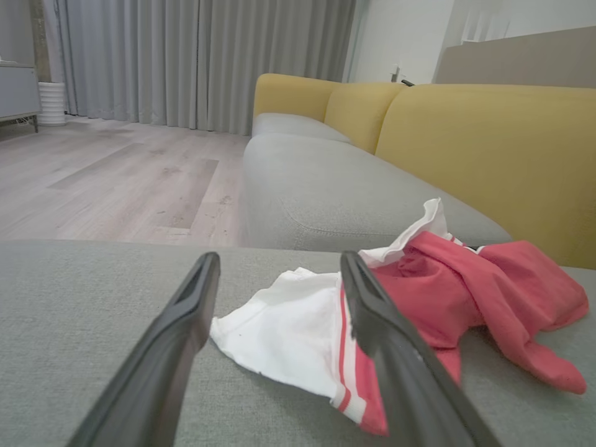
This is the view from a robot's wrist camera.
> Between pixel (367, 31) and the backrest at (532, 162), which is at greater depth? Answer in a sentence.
Depth comparison of pixel (367, 31) and the backrest at (532, 162): the farther is pixel (367, 31).
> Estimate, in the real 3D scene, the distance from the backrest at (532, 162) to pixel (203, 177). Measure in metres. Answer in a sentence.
Measured in 3D, the distance from the backrest at (532, 162) to pixel (203, 177) is 1.58 meters.
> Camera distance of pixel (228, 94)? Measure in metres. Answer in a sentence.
In this image, the depth of pixel (228, 94) is roughly 3.35 meters.
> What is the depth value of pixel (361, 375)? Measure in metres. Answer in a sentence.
The photo places pixel (361, 375) at a depth of 0.21 meters.
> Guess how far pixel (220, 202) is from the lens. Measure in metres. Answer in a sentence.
From the look of it, pixel (220, 202) is 1.50 meters from the camera.
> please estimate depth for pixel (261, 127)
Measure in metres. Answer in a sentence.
The depth of pixel (261, 127) is 1.97 meters.
